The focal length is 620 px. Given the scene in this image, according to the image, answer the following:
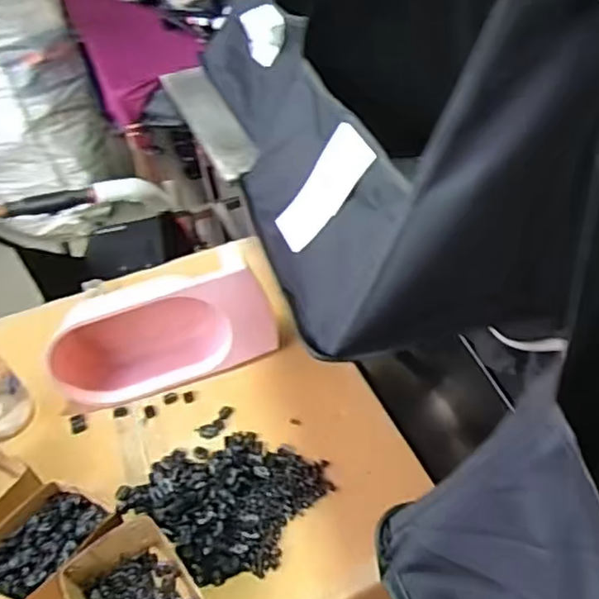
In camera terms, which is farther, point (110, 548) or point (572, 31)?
point (110, 548)

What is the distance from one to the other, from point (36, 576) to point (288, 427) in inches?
12.51

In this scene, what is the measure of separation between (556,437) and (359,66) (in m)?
0.53

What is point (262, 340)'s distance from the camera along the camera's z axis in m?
0.92

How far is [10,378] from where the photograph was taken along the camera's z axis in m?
0.89

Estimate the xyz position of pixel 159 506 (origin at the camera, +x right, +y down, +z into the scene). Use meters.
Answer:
(-0.158, 0.244, 0.746)

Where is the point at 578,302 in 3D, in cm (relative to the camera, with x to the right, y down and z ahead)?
(13.9, 0.1, 28.8)

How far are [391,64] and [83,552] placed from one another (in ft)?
2.06

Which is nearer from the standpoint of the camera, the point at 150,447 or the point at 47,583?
the point at 47,583

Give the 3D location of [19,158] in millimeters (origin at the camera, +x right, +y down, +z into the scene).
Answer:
(-1068, -542, 2724)

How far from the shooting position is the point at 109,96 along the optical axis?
7.679 ft

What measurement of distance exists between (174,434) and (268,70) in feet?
1.67

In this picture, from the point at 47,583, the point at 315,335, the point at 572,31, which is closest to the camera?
the point at 572,31

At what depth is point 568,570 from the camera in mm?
299

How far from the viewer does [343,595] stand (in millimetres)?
638

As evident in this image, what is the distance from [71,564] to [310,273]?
0.40 meters

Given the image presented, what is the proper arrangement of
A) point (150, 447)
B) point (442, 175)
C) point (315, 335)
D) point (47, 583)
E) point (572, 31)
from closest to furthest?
point (572, 31) → point (442, 175) → point (315, 335) → point (47, 583) → point (150, 447)

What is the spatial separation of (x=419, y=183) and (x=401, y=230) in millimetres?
38

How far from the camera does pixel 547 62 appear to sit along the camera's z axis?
1.300 ft

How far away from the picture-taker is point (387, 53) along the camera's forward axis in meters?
0.71

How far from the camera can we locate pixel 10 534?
0.73m

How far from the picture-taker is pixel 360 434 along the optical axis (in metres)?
0.78

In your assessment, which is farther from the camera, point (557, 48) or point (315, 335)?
point (315, 335)
